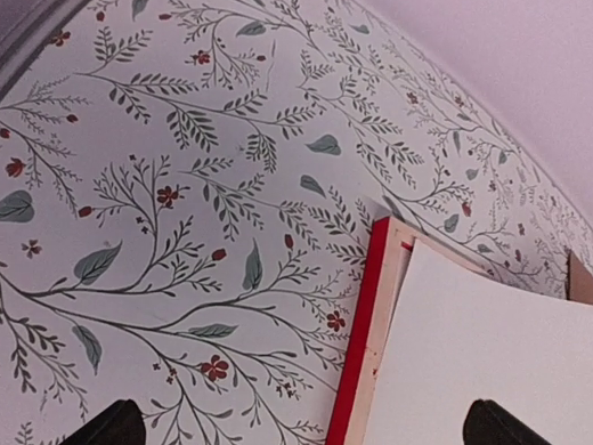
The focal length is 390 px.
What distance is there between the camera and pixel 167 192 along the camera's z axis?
0.228 m

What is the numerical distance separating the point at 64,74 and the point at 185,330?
0.595 feet

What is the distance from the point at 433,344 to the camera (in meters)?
0.286

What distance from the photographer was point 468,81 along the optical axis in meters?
0.452

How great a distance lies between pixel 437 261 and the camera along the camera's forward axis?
30.7 cm

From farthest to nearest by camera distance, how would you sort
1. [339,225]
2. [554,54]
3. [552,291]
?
[552,291] → [554,54] → [339,225]

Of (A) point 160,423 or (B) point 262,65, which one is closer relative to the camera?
(A) point 160,423

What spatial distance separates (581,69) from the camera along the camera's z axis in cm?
37.1

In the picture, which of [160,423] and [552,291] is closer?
[160,423]

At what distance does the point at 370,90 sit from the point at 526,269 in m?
0.280

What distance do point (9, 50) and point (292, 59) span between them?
8.79 inches

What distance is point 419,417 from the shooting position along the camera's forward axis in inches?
10.30

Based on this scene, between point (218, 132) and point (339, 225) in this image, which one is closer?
point (218, 132)

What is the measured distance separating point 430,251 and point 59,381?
280mm

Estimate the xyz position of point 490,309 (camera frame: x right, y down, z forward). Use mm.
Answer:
(180, 80, 323)

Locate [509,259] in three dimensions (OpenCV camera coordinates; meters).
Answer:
(0.239, 0.041, 0.391)

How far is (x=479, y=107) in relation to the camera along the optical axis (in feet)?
1.485

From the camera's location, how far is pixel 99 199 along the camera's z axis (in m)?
0.206

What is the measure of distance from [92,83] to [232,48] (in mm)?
113

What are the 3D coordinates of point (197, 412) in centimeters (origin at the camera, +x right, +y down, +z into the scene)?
(-5.7, 10.8, 19.9)

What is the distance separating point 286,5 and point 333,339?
0.295m

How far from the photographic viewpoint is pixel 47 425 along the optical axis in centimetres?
15.7

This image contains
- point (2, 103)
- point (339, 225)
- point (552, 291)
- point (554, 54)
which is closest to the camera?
point (2, 103)
